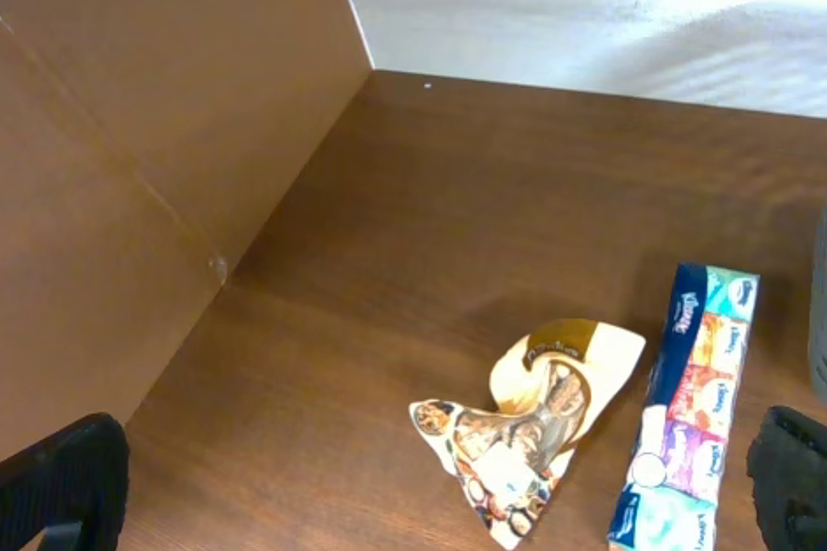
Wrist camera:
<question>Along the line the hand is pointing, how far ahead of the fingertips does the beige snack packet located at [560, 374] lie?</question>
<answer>0.343 m.</answer>
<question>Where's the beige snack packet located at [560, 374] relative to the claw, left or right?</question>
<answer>Right.</answer>
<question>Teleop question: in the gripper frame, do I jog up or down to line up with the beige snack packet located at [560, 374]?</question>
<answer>Down.</answer>
